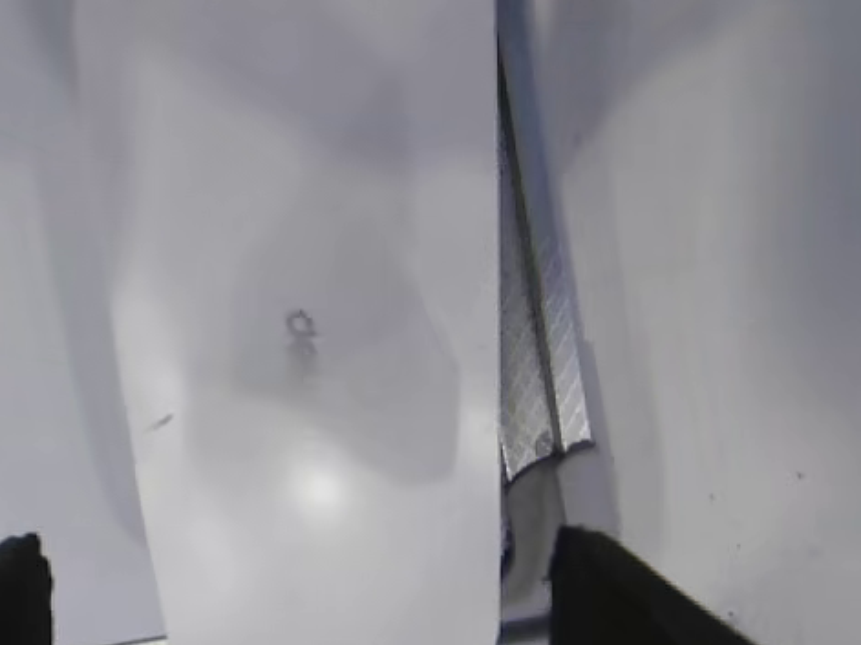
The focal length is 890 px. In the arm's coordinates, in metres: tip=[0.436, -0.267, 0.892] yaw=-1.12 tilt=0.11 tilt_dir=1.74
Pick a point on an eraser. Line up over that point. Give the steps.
Eraser: pixel (300, 326)
Where the gripper would land: (310, 486)
Error right in the image ≈ -0.002 m
Error up in the image ≈ 0.028 m
Image right, in the arm's axes = (cos(yaw), sin(yaw)) = (cos(-1.12), sin(-1.12)) = (0.436, -0.900)
Image up, in the arm's axes = (-sin(yaw), cos(yaw)) = (0.900, 0.436)
Move = error right · image right + error up · image up = -0.002 · (0.436, -0.900) + 0.028 · (0.900, 0.436) = (0.024, 0.014) m
Target = tip + move = (0.436, -0.267) + (0.024, 0.014) = (0.460, -0.253) m
Length of the move = √(0.024² + 0.014²) = 0.028 m
Lined up before moving (within 0.02 m)? 0.028 ≥ 0.02, so no
